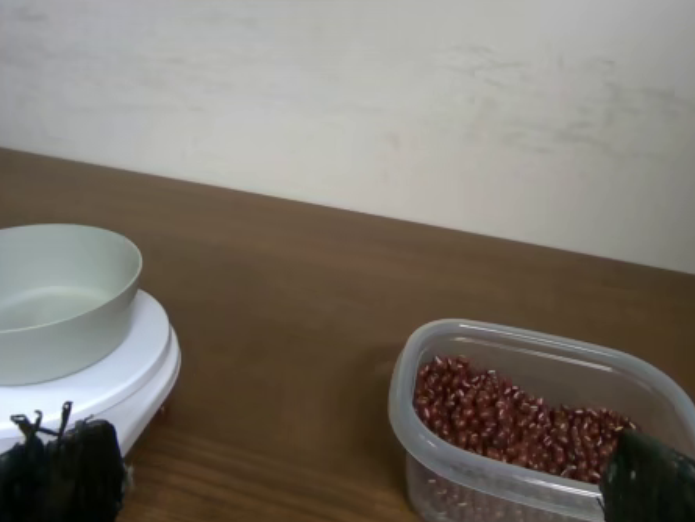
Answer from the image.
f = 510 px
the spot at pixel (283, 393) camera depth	35cm
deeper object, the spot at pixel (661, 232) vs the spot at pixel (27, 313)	the spot at pixel (661, 232)
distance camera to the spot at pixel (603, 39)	50cm
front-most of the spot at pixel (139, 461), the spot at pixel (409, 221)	the spot at pixel (139, 461)
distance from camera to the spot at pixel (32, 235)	34cm
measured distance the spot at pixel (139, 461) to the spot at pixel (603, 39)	54cm
